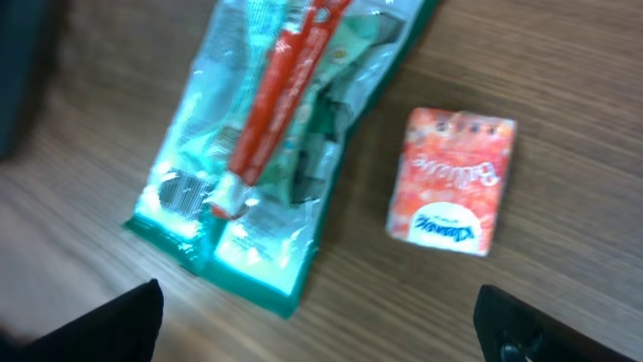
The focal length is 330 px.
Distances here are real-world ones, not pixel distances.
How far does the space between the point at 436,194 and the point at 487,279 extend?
2.66 inches

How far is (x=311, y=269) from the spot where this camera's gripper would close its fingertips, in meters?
0.133

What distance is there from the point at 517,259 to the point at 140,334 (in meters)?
0.195

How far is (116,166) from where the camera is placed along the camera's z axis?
0.881ft

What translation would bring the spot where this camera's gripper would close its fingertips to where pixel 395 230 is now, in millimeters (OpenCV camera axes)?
(44, -6, 90)

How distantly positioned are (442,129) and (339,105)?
0.199ft

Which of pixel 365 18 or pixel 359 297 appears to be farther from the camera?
pixel 359 297

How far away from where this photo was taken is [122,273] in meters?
0.271

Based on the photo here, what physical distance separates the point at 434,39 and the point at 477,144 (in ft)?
0.244

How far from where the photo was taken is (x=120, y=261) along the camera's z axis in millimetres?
271

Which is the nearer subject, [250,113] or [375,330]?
[250,113]

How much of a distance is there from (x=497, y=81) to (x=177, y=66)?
0.733 feet

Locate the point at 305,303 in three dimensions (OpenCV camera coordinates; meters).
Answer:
(-0.009, 0.086, 0.227)

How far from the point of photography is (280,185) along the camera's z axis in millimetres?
192

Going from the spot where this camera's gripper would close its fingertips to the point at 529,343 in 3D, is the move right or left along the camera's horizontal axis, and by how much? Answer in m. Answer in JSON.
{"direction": "right", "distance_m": 0.047}

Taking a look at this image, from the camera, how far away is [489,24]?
190 mm

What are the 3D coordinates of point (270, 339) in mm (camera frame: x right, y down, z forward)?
(-35, 116, 236)

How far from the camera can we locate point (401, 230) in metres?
0.183

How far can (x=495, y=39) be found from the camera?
0.621ft

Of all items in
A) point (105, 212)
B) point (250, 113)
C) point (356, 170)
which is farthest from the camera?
point (105, 212)

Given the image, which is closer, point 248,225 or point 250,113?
point 250,113

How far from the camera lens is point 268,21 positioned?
7.01 inches

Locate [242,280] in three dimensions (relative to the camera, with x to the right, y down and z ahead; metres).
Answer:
(-0.052, 0.068, 0.223)

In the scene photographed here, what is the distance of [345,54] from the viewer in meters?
0.179

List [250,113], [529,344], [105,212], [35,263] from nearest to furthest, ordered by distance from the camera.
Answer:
[529,344]
[250,113]
[105,212]
[35,263]

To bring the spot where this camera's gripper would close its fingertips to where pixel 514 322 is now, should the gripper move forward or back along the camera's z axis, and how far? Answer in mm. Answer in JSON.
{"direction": "back", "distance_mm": 19}
